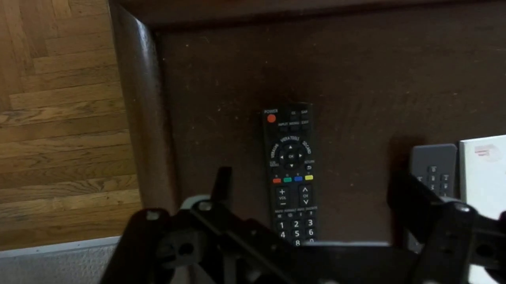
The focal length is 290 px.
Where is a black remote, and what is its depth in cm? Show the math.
Pixel: (287, 119)
Endpoints: (267, 176), (313, 173)
Size in pixels = √((313 - 267)² + (176 - 173)²) = 46 px
Actual size ≈ 4.5 cm
Depth = focal length · actual size / size in pixels = 290 · 4.5 / 46 = 28.4 cm
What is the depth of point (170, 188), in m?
0.30
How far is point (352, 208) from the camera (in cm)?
32.1
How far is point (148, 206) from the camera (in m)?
0.29
